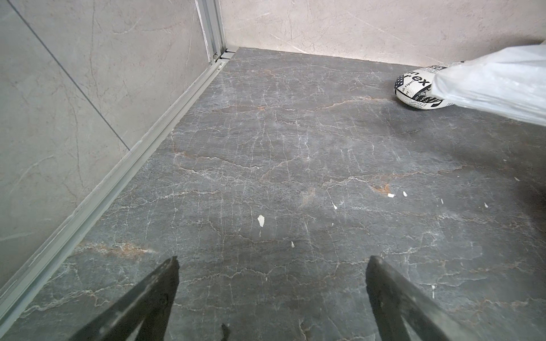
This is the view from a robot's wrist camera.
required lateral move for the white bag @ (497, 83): Right
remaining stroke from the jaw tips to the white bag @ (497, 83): 10.0 cm
